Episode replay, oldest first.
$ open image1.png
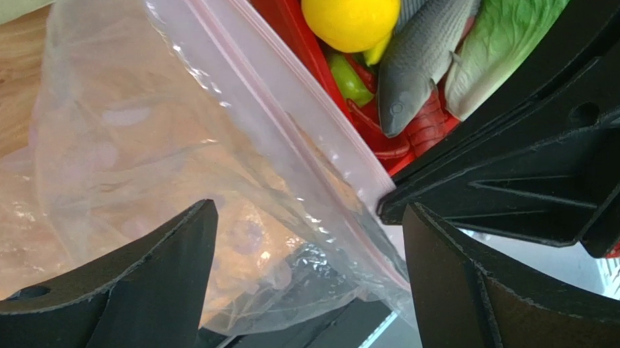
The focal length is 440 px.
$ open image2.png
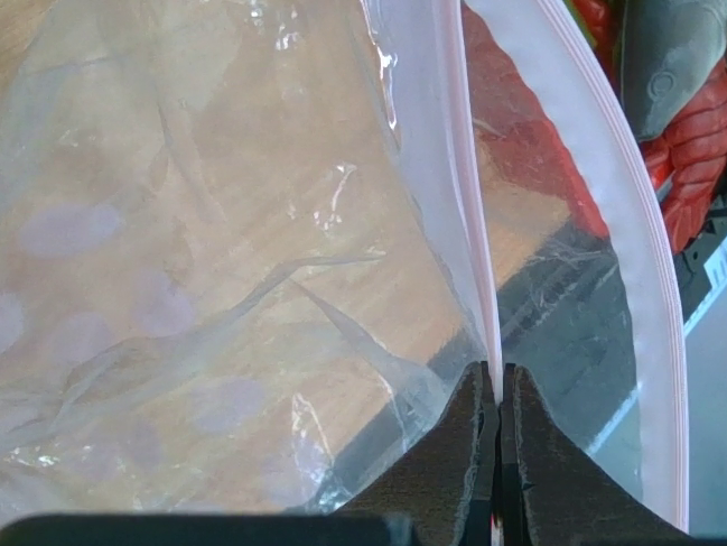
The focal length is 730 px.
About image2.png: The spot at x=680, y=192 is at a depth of 372 mm.
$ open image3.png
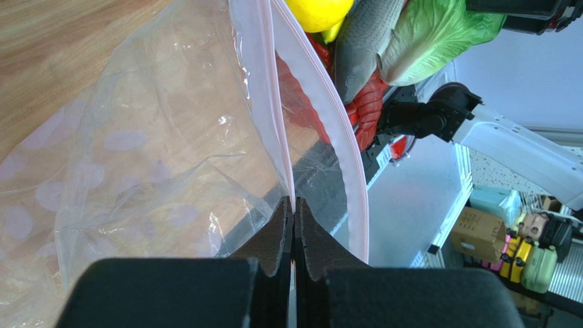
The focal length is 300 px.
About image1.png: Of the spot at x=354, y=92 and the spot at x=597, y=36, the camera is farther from the spot at x=354, y=92.
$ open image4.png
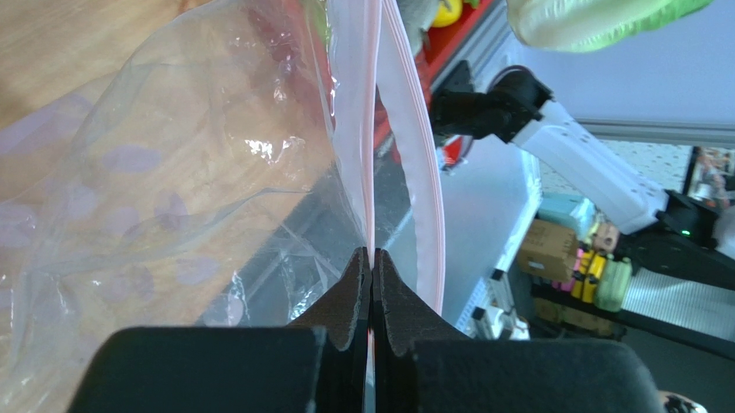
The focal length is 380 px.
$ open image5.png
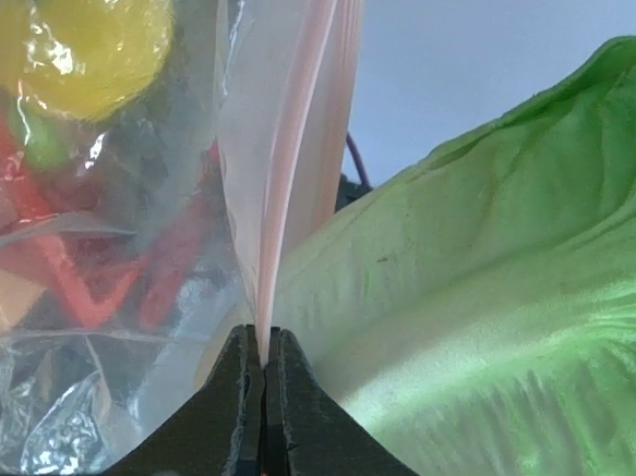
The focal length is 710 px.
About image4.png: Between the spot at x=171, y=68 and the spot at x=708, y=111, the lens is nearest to the spot at x=171, y=68.
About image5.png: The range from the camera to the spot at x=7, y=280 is 338 mm.
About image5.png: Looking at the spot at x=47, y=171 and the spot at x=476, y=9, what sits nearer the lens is the spot at x=47, y=171.
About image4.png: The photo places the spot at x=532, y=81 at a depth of 483 mm.
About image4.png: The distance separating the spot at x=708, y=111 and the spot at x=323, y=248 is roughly 718 mm.
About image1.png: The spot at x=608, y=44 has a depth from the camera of 145 mm.
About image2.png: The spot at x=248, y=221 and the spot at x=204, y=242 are 21 mm apart.
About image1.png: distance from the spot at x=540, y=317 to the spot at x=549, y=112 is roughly 110 mm
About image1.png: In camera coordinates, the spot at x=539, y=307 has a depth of 65 mm.
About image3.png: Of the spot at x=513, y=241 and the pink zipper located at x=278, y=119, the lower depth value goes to the pink zipper located at x=278, y=119.
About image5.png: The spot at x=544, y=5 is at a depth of 710 mm.
